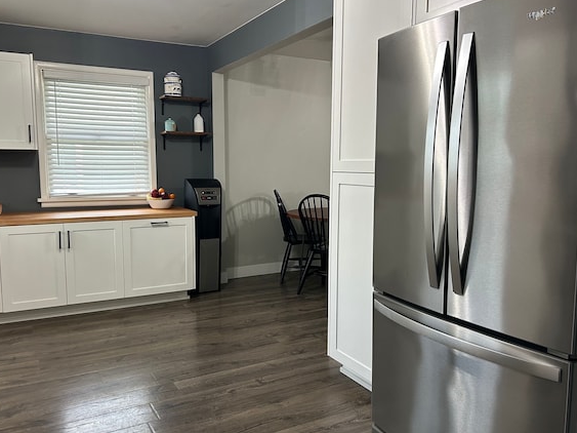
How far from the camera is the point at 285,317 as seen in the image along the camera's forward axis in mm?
3997

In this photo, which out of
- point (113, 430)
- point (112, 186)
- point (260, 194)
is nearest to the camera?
point (113, 430)

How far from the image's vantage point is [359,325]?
2730mm

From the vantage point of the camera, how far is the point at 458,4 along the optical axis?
2.02 m

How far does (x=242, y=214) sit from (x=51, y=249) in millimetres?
2138

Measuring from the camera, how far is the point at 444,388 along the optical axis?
1793 mm

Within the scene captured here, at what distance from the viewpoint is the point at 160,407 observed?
8.24ft

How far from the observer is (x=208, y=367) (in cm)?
300

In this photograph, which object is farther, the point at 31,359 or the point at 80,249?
the point at 80,249

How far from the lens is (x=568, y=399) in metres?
1.42

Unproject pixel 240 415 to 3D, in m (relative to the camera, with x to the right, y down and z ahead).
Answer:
(-0.24, 1.00, 2.45)

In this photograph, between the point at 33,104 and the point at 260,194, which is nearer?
the point at 33,104

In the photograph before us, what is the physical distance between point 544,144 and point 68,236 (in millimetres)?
3557

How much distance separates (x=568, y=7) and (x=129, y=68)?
4.13m

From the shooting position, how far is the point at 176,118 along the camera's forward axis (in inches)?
194

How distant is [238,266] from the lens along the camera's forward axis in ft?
17.9

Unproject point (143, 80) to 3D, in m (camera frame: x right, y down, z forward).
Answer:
(-1.41, -1.32, 4.74)

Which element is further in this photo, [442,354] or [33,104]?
[33,104]

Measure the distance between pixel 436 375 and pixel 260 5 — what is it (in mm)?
2987

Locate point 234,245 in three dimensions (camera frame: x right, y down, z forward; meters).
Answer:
(-0.61, 0.33, 5.43)

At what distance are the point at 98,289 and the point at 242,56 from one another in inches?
92.9

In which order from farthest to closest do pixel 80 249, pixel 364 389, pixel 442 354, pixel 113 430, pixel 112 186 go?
pixel 112 186
pixel 80 249
pixel 364 389
pixel 113 430
pixel 442 354

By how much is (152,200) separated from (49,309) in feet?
4.28
